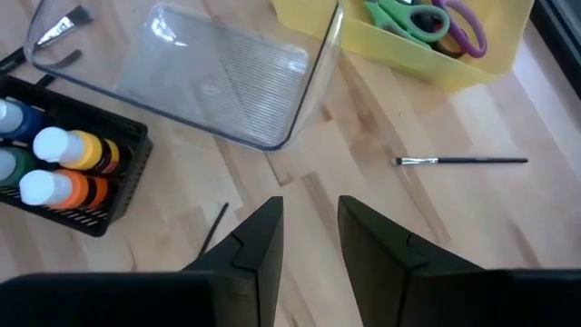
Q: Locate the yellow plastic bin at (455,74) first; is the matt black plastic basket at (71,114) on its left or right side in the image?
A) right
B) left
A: B
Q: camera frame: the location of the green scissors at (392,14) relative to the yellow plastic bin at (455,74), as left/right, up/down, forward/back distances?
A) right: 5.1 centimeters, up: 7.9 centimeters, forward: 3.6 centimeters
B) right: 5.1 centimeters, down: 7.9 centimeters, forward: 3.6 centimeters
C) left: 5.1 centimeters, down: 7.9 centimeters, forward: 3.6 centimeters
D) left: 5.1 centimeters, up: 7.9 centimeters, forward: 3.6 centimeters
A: D
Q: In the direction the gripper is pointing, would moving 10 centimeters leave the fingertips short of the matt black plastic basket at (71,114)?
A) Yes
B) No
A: A
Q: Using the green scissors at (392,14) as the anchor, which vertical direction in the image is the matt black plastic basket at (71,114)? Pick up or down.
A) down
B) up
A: A
